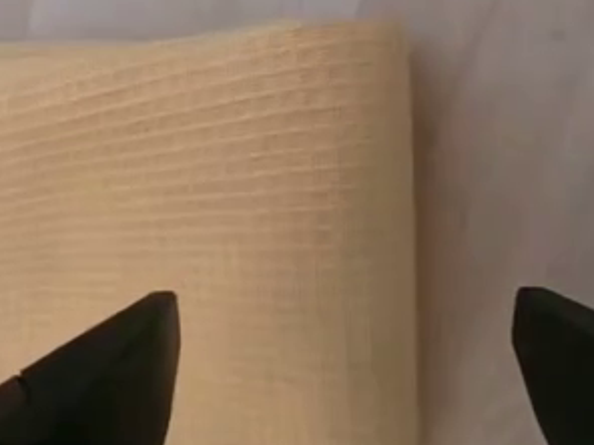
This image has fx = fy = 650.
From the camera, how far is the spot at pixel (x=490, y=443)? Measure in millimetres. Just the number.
146
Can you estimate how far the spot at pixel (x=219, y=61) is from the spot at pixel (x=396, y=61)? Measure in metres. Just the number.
0.037
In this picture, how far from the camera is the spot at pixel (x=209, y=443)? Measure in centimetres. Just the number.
15.7
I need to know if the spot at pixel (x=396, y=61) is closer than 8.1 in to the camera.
yes
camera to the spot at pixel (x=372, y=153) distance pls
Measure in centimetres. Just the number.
13.1
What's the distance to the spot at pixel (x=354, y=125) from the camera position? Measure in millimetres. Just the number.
130
